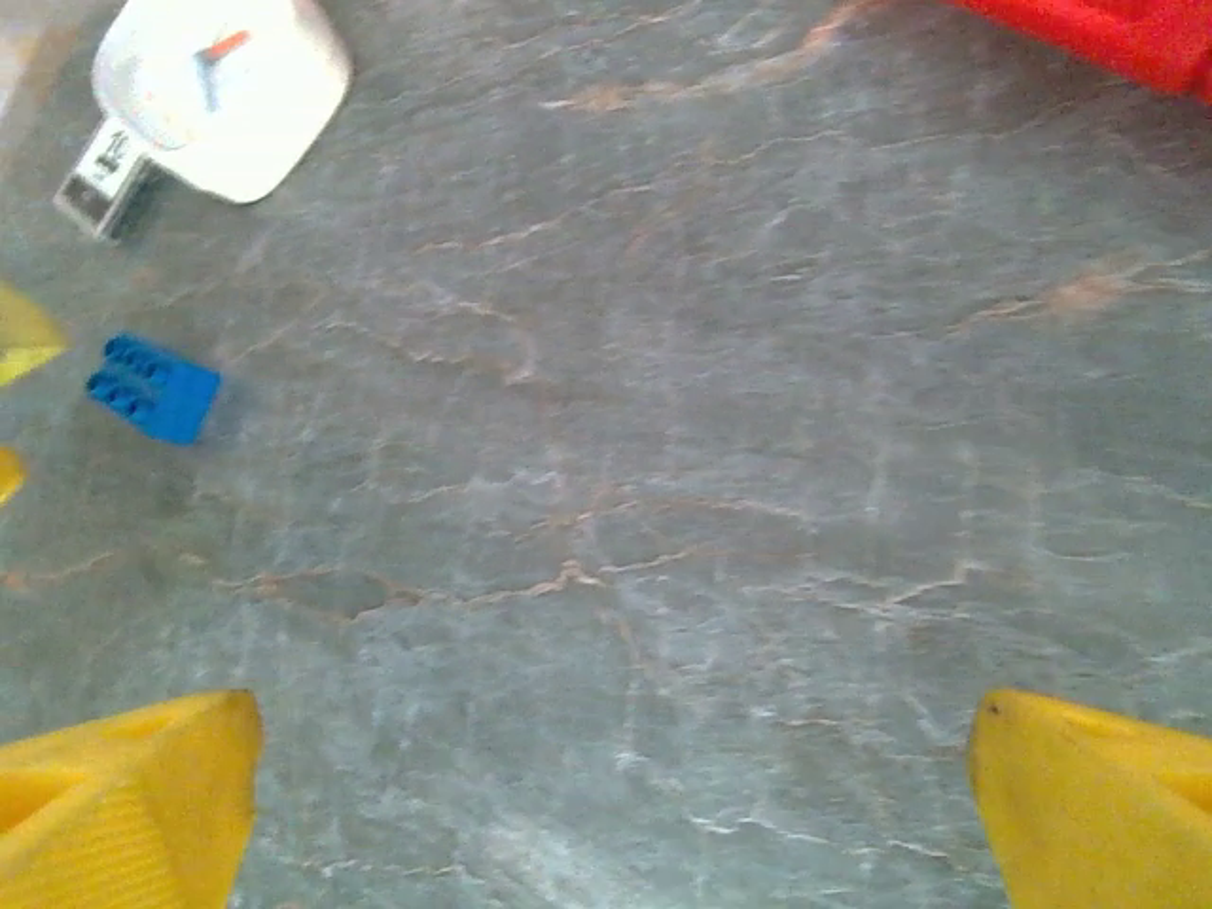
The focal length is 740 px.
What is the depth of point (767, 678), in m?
0.188
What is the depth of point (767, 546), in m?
0.196
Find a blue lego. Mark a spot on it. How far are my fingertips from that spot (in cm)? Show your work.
Where the fingertips would meet: at (616, 726), depth ≈ 9.3 cm
Blue lego: at (161, 392), depth ≈ 28.8 cm
Forward = object depth - fingertip depth = 28.8 - 9.3 = 19.5 cm
Right of the fingertips ≈ -17.7 cm
Down from the fingertips ≈ -5.7 cm
Distance = √(forward² + right² + down²) = √(19.5² + (-17.7)² + (-5.7)²) = 26.9 cm
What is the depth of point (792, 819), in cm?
17.8
